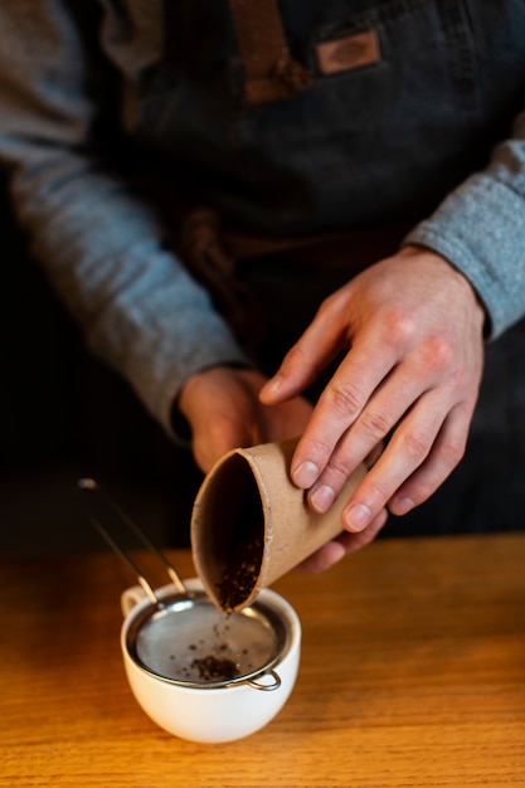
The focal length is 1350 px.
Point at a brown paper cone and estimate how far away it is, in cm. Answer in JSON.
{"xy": [256, 523], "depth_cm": 75.3}
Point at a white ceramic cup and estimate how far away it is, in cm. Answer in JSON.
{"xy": [218, 697], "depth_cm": 66.7}
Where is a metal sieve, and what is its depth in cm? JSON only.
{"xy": [191, 622], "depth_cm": 73.9}
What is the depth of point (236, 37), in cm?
85.6
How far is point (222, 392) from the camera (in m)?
0.835
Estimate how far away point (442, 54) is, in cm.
82.7
